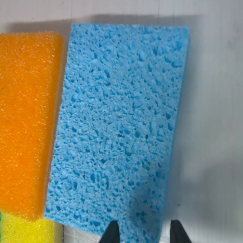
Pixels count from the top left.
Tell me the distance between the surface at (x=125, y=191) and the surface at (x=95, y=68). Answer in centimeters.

7.4 cm

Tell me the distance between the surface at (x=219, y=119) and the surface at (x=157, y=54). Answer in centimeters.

5.2 cm

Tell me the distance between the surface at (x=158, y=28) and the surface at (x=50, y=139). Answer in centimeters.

9.4 cm

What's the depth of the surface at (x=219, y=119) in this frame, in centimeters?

10.5 cm

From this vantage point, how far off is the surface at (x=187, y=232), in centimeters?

11.0 cm

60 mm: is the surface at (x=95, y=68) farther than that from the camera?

yes

